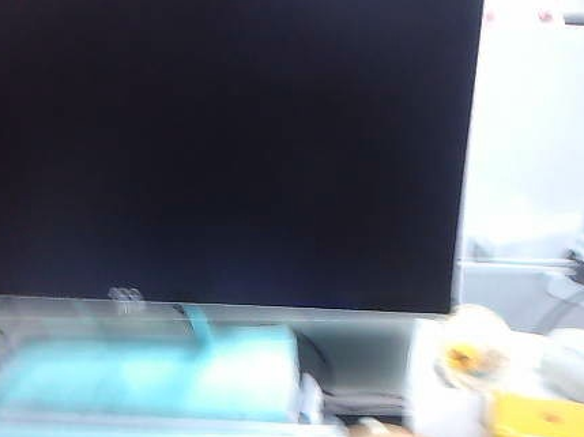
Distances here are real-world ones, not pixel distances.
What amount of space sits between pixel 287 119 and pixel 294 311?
15.7 centimetres

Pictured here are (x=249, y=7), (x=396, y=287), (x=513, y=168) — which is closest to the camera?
(x=249, y=7)

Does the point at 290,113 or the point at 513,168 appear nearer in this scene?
the point at 290,113

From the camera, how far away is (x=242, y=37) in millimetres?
451

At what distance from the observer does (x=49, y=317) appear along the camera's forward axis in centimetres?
67.8

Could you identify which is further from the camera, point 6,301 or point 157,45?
point 6,301

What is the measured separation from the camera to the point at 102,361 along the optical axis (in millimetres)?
595

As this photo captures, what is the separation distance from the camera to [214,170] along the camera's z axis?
1.576 feet

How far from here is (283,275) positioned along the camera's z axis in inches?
19.67

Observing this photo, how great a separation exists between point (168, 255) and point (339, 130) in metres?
0.170

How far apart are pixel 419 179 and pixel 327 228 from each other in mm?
81

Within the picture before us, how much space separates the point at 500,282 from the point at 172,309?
36.5cm

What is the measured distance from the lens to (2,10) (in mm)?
461

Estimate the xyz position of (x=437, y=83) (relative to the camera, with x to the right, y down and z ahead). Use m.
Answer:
(0.106, -0.098, 0.448)

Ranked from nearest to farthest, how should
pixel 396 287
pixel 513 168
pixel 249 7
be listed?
pixel 249 7, pixel 396 287, pixel 513 168

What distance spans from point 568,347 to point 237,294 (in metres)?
0.278

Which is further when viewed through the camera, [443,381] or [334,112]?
[443,381]

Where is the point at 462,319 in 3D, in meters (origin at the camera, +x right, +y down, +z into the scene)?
(0.144, 0.085, 0.515)

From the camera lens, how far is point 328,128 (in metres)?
0.464

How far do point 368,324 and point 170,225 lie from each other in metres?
0.297

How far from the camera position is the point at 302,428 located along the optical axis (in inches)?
19.34

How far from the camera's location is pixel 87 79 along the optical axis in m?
0.469

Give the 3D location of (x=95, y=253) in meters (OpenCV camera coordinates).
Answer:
(-0.157, 0.029, 0.506)
